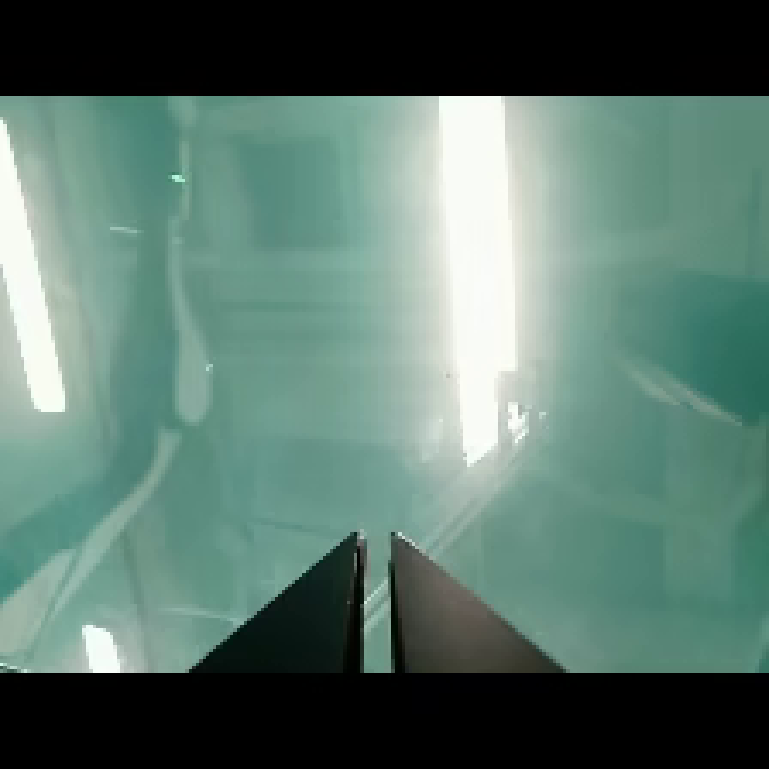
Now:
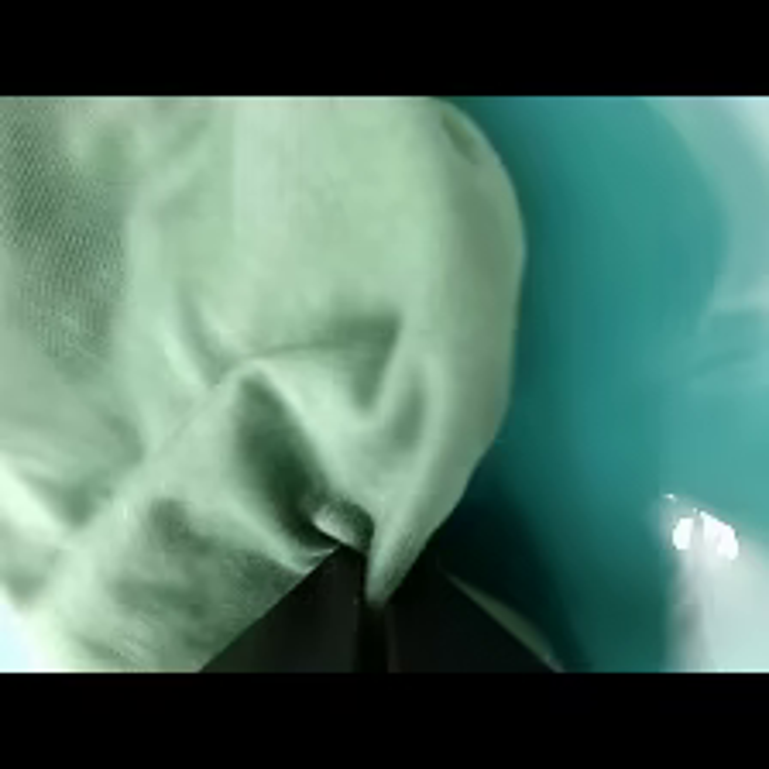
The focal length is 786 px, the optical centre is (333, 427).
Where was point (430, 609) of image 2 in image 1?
on the gripper
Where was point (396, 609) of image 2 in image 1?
on the gripper
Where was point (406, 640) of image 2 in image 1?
on the gripper
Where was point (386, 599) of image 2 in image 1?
on the gripper
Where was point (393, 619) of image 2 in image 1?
on the gripper
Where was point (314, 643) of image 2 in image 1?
on the gripper
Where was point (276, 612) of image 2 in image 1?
on the gripper
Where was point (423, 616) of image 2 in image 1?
on the gripper
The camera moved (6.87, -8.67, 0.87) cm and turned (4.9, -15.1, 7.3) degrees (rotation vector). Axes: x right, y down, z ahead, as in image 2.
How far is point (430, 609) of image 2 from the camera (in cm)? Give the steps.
In image 1: it moves with the camera, so can't triangulate
Depth by eye ≈ 12.5 cm
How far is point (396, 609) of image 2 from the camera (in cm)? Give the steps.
In image 1: it moves with the camera, so can't triangulate
Depth by eye ≈ 13.0 cm
